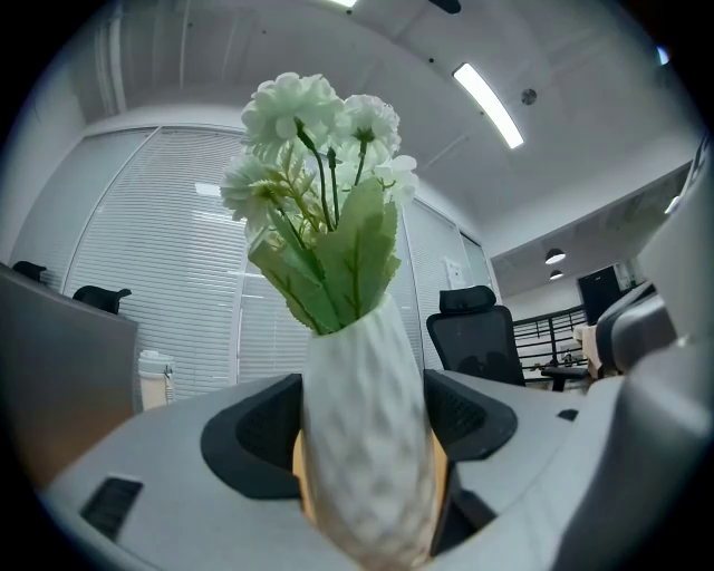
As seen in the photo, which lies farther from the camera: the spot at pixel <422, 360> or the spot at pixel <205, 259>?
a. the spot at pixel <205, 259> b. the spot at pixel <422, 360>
b
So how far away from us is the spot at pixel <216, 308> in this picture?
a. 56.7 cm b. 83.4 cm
a
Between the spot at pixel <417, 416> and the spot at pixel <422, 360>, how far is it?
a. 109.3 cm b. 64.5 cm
a
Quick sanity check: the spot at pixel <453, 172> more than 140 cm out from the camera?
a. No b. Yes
b
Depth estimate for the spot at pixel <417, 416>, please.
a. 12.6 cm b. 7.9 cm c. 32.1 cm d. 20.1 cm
b
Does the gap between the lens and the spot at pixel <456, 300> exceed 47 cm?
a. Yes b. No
a
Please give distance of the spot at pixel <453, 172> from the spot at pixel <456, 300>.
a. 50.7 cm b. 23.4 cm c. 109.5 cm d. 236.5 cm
d
